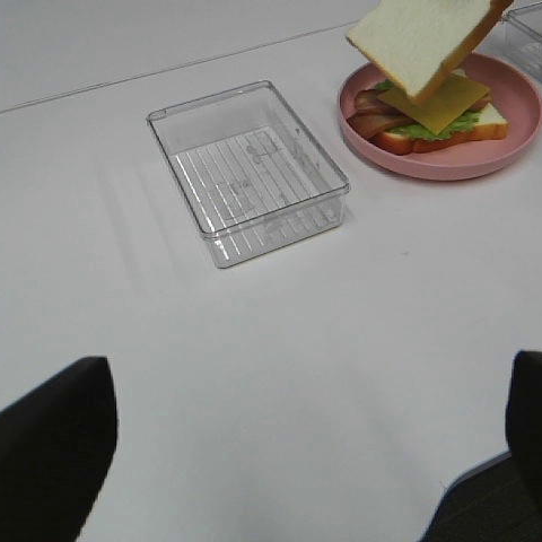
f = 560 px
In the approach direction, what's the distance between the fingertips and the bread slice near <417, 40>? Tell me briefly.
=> Roughly 43.2 centimetres ahead of the tips.
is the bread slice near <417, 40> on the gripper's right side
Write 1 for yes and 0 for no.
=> 1
